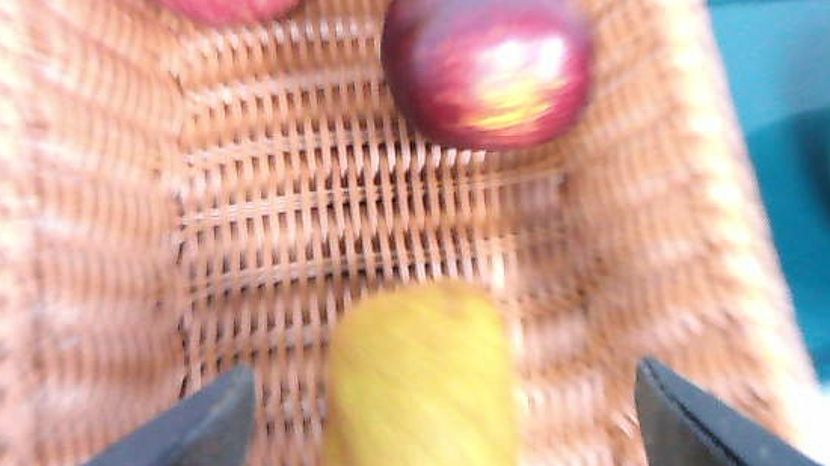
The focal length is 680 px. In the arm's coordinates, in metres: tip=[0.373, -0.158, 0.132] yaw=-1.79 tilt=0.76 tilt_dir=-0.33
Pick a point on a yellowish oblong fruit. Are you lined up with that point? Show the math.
Yellowish oblong fruit: pixel (420, 418)
Where the gripper would land if lowered straight down: (433, 412)
Offset right in the image ≈ -0.003 m
Offset up in the image ≈ -0.001 m
Image right, in the arm's axes = (cos(yaw), sin(yaw)) = (cos(-1.79), sin(-1.79)) = (-0.217, -0.976)
Image up, in the arm's axes = (-sin(yaw), cos(yaw)) = (0.976, -0.217)
Move = offset right · image right + offset up · image up = -0.003 · (-0.217, -0.976) + (-0.001) · (0.976, -0.217) = (0.000, 0.003) m
New position = tip + move = (0.373, -0.158) + (0.000, 0.003) = (0.373, -0.155) m
Length of the move = √(0.000² + 0.003²) = 0.003 m
Lined up (within 0.02 m)? 0.003 < 0.02, so yes
